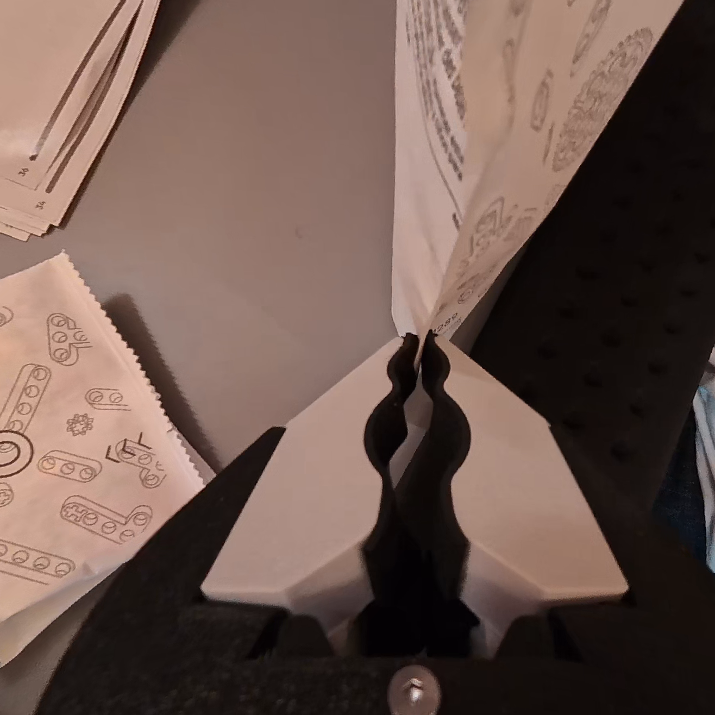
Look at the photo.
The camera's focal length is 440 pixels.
(1) Not the pixel distance, the real one: how far is the paper bag at pixel (521, 67) from the surface at (37, 462)? Roughly is fine. Tell me briefly.
Solution: 7 inches
(2) Between the surface at (42, 459) and the instruction booklet at pixel (13, 67), which is further from where the shot was taken? Tell me briefly.
Solution: The instruction booklet at pixel (13, 67) is further.
(3) How far is the instruction booklet at pixel (13, 67) located from the surface at (276, 209)? Roughly is fine. Tell me briefly.
Solution: approx 5 inches
(4) Find the distance between the paper bag at pixel (521, 67) and the camera. Roughly is fine. Tell me briefly.
Solution: That's 3 inches.
(5) What distance separates the surface at (602, 607) from the camera? Roughly is fine. Tell me briefly.
Solution: The depth is 2 inches.
(6) Would you say the surface at (703, 402) sits under 5 inches away from the camera?
Solution: No.
(7) Who's farther from the camera here, the surface at (37, 462) or the surface at (276, 209)? Tell me briefly.
Solution: The surface at (276, 209) is farther.
(8) camera to the surface at (246, 117) distance pls
Roughly is fine. Tell me briefly.
Solution: Depth: 9 inches.
